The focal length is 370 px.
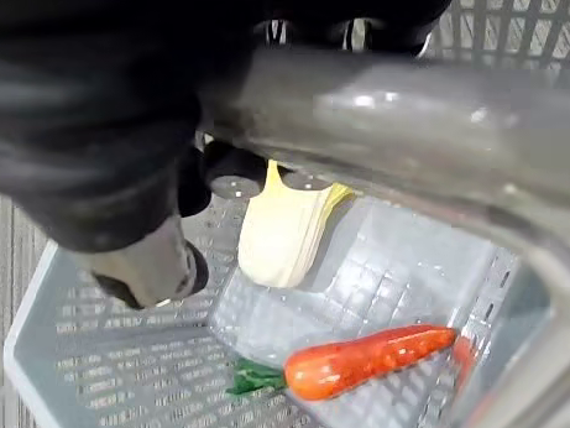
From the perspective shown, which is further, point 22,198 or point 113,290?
point 113,290

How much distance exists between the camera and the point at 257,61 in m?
0.064

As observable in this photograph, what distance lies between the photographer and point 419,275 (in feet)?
1.137

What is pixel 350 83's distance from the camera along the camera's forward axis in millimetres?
60

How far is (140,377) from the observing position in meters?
0.291

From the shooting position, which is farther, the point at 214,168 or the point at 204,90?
the point at 214,168

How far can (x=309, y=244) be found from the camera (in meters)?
0.347

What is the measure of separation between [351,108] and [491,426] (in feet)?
0.273

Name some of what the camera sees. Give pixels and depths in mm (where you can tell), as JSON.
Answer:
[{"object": "grey bar handle", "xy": [413, 126], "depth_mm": 59}, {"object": "grey plastic mesh basket", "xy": [116, 397]}, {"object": "pale yellow long vegetable", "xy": [286, 230]}]

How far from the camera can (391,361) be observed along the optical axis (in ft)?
0.989

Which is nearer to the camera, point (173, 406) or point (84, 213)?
point (84, 213)

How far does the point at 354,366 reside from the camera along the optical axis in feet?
0.956

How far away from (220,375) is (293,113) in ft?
1.065

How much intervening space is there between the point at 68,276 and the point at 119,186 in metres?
0.246

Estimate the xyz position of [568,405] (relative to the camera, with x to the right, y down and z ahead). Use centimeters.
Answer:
(5.4, 3.6, 7.9)

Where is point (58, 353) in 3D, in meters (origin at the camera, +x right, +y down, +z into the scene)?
(-0.169, 0.104, 0.266)

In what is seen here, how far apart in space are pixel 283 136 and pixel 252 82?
0.011 meters

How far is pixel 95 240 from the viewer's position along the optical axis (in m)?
0.067
